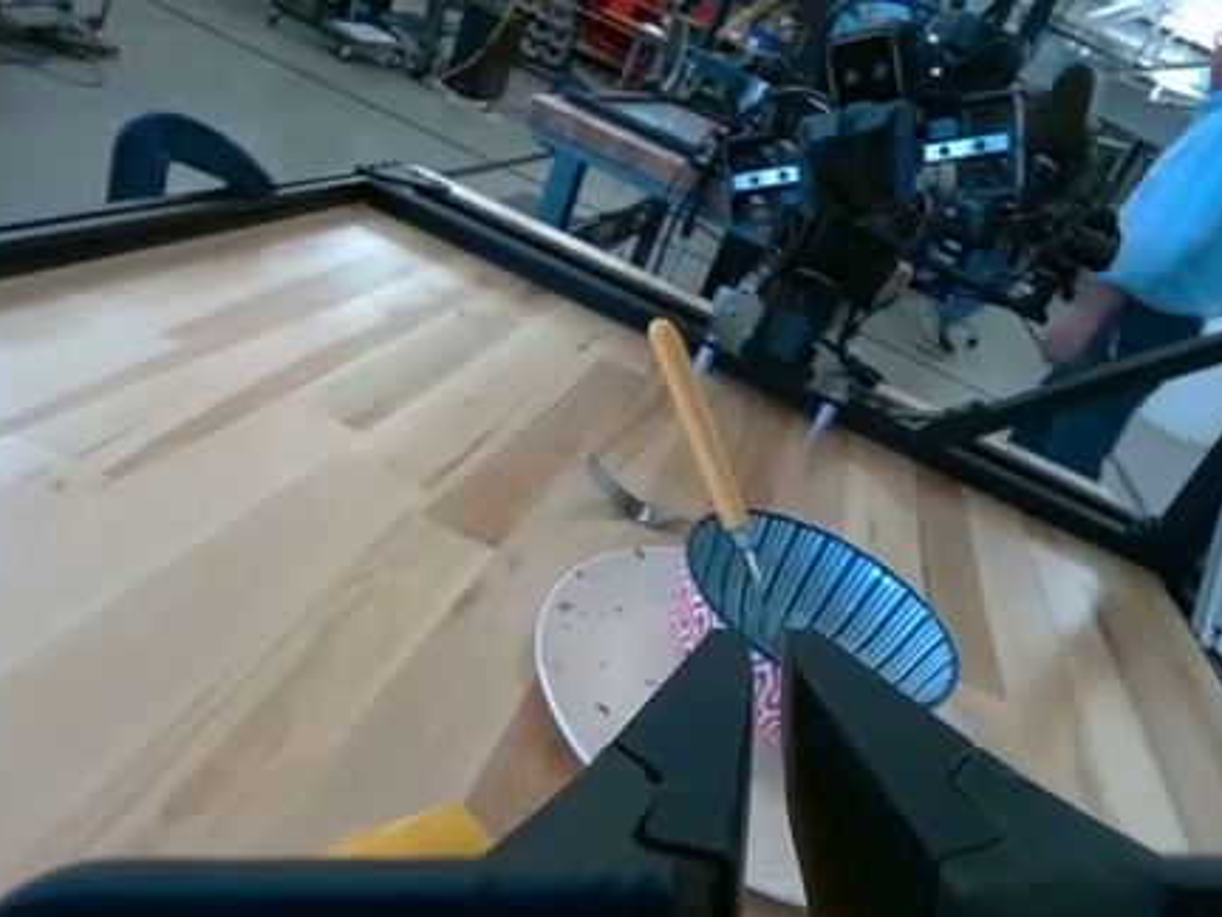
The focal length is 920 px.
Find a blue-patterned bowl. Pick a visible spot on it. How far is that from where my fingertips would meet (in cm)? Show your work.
Where the fingertips would meet: at (782, 679), depth ≈ 11.0 cm
Blue-patterned bowl: at (833, 592), depth ≈ 41.6 cm
Forward = object depth - fingertip depth = 41.6 - 11.0 = 30.6 cm
Right of the fingertips ≈ 5.1 cm
Down from the fingertips ≈ 1.4 cm
Total distance = √(forward² + right² + down²) = √(30.6² + 5.1² + 1.4²) = 31.1 cm
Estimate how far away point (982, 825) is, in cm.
6.2
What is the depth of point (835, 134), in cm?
58.7
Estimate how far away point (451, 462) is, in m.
0.47
